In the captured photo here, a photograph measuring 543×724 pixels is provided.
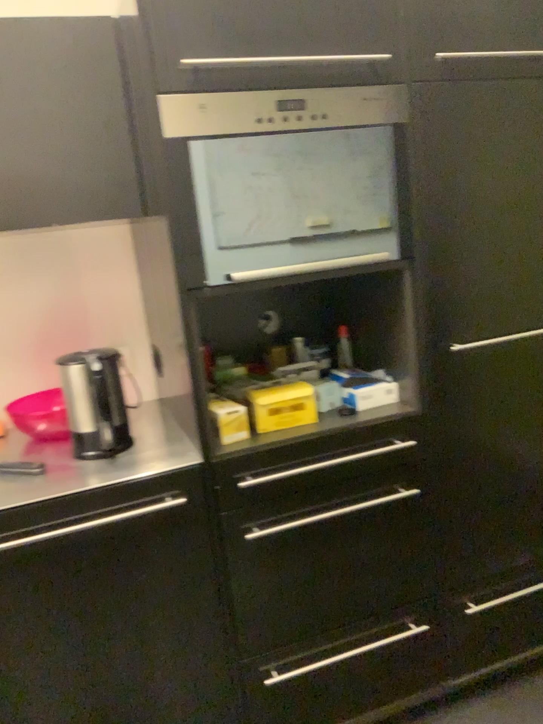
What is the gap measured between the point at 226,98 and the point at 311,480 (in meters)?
0.86

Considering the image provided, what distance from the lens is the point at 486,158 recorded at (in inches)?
56.6

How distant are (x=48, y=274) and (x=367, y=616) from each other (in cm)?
128

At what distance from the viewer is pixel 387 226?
1.38 m

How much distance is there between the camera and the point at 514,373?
4.96 ft

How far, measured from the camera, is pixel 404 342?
1.56m

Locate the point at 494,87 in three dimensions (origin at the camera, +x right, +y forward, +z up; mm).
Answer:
(525, 1417, 622)

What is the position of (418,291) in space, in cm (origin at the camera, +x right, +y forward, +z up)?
(36, 148, 15)

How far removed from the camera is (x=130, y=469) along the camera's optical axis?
1.33m

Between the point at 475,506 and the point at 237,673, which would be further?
the point at 475,506

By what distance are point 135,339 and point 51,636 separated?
852 millimetres

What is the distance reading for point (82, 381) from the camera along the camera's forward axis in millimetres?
1436

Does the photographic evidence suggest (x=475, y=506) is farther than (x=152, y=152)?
Yes

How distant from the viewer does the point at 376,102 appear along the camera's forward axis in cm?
135

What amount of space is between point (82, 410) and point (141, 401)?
0.37m

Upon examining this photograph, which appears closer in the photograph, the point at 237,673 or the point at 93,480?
the point at 93,480

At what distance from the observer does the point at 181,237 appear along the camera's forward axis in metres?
1.28

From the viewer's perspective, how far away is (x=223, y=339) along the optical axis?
188 cm

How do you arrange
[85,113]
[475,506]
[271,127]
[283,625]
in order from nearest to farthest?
[271,127], [85,113], [283,625], [475,506]

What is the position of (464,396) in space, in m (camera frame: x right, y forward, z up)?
(0.50, 1.56, -0.11)

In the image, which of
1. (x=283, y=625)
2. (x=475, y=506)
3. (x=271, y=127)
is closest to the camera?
(x=271, y=127)

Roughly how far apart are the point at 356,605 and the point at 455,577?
1.03ft

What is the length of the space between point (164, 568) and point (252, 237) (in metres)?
0.76
